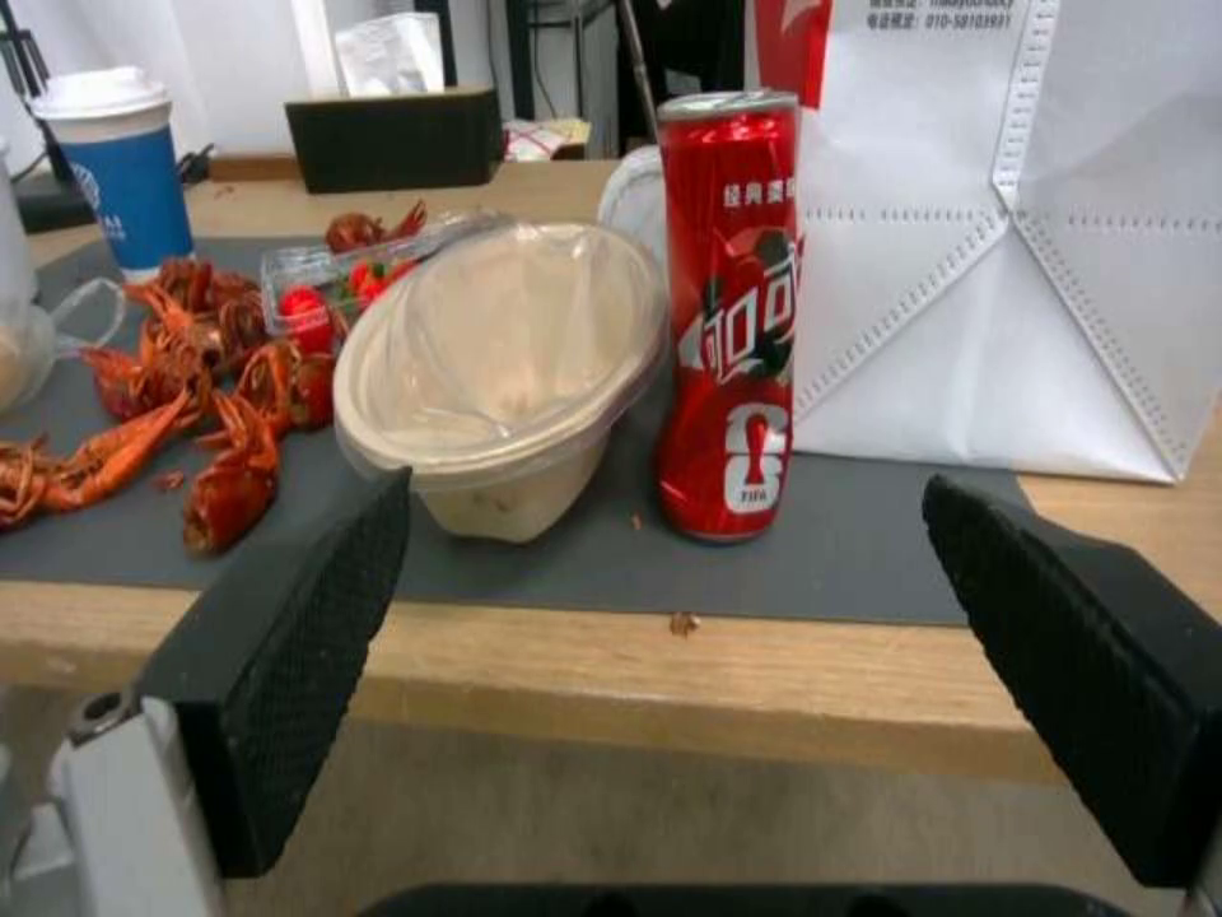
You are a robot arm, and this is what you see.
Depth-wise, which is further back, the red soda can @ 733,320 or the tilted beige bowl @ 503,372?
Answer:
The tilted beige bowl is the farther one.
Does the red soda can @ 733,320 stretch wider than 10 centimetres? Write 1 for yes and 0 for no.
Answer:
0
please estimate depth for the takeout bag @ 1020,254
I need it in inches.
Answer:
10.8 inches from the camera.
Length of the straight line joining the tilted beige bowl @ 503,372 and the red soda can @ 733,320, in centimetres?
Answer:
Just about 14.0 centimetres.
